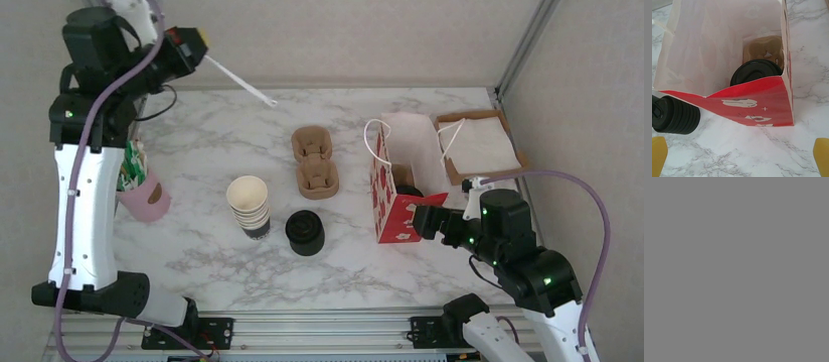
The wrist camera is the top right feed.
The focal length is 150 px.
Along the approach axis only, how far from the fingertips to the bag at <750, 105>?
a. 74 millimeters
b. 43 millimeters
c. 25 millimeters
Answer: a
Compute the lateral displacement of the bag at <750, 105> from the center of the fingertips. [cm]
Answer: Right by 1.2 centimeters.
